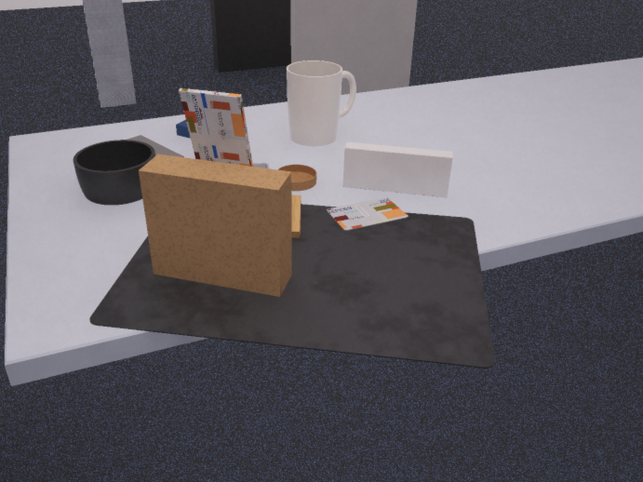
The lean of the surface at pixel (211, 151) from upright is 15 deg.
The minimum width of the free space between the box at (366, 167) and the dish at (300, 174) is 0.036 meters.
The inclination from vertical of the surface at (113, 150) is 2 deg.
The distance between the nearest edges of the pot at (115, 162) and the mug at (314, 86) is 0.221 meters.
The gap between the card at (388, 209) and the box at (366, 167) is 0.020 meters.
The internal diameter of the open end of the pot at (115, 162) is 0.091 meters.
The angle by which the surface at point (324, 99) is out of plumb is 1 deg.
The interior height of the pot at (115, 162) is 0.045 meters.
